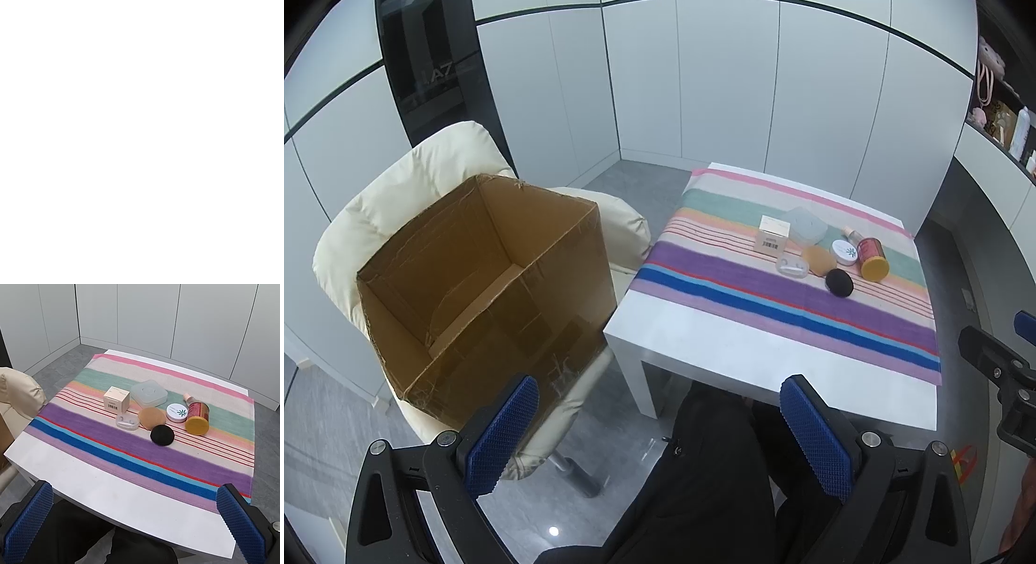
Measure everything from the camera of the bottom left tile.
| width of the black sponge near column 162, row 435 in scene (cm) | 5.6 |
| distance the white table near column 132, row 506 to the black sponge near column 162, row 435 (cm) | 17.6 |
